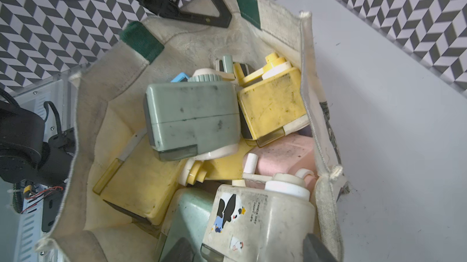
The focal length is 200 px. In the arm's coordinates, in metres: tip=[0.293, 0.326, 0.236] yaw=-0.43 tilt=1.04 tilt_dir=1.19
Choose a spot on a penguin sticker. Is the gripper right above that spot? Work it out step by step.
Penguin sticker: pixel (226, 212)
Where the gripper would land: (237, 252)
Gap right in the picture ≈ -0.009 m
Gap up in the picture ≈ 0.026 m
Picture right, in the arm's axes = (cos(yaw), sin(yaw)) = (cos(-0.43), sin(-0.43)) = (0.909, -0.417)
Picture up, in the arm's axes = (-sin(yaw), cos(yaw)) = (0.417, 0.909)
Move = gap right × picture right + gap up × picture up = -0.009 × (0.909, -0.417) + 0.026 × (0.417, 0.909) = (0.003, 0.027) m
Goal = tip + move = (0.293, 0.326) + (0.003, 0.027) = (0.296, 0.353) m
Distance to move = √(0.003² + 0.027²) = 0.027 m
Lined up (within 0.02 m)? 0.027 ≥ 0.02, so no
